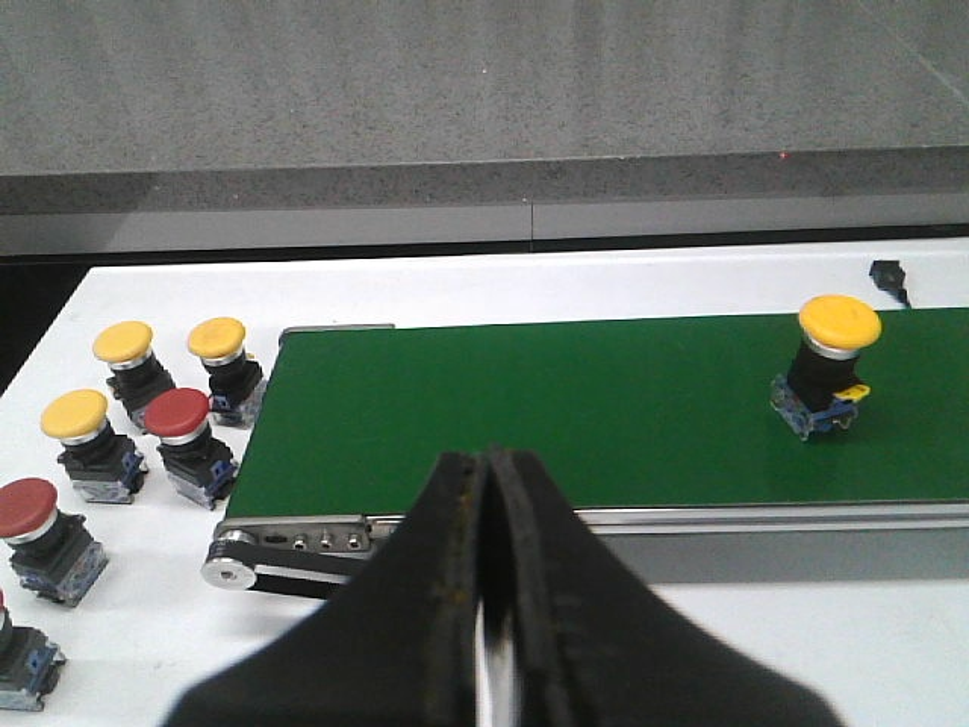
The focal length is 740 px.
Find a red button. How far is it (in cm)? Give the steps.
Pixel: (176, 412)
Edge pixels: (146, 412), (208, 412)
Apparent span = 208 - 146 = 62 px
Real span ≈ 3.7 cm
Depth = focal length * real span / apparent span = 740 * 3.7 / 62 = 44.2 cm
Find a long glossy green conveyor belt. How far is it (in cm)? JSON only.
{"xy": [647, 412], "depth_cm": 43.3}
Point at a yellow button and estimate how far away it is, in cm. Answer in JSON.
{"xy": [839, 321], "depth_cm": 37.8}
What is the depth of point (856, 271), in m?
0.629
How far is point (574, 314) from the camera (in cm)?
61.0
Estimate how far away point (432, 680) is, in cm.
6.0
